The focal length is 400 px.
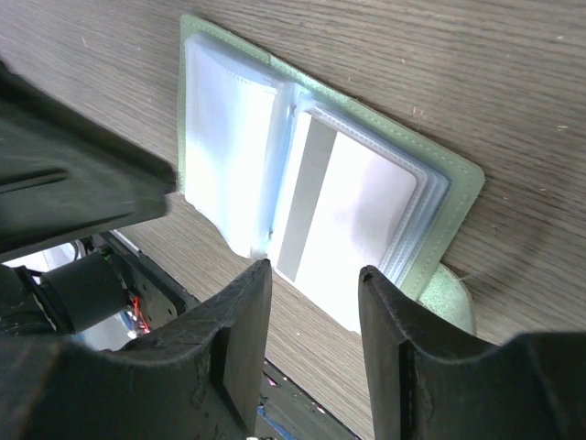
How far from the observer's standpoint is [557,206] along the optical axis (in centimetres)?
11.4

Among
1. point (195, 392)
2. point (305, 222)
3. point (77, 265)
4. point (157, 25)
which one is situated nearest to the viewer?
point (195, 392)

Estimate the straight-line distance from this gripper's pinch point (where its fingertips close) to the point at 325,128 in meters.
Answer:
0.056

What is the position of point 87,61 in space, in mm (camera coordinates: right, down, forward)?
(-148, -114, 296)

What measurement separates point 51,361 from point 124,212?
0.428 ft

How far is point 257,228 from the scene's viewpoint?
0.204m

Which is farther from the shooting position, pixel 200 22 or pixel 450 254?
pixel 200 22

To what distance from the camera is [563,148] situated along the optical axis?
4.23 inches

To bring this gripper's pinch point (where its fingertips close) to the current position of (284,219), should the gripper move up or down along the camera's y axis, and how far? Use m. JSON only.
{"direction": "up", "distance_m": 0.020}

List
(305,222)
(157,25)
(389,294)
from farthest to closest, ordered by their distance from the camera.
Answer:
(157,25) → (305,222) → (389,294)

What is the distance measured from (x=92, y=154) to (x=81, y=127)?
0.016 m

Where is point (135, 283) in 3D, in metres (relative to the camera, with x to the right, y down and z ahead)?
(-0.146, 0.060, 0.379)

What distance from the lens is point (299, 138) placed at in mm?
164

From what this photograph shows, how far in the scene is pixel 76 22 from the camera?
11.23 inches

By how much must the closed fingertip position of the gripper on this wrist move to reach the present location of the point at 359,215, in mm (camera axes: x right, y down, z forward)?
(19, -22, 6)

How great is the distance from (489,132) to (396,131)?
0.033 meters

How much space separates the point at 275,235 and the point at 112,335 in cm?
36.6

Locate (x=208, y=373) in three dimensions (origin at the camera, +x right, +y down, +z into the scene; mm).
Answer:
(-14, 25, 66)

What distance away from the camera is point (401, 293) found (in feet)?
0.354

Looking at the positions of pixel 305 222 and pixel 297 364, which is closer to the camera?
pixel 305 222

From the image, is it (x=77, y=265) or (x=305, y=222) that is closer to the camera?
(x=305, y=222)

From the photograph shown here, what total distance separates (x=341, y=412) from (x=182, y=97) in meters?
0.208

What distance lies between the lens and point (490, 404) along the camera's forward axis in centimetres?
4.1

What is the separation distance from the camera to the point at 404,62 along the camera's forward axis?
0.132 meters

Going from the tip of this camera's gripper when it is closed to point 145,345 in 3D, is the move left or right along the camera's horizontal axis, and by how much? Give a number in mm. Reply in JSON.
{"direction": "left", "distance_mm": 35}

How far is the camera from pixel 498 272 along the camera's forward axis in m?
0.135

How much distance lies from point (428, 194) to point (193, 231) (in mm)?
187
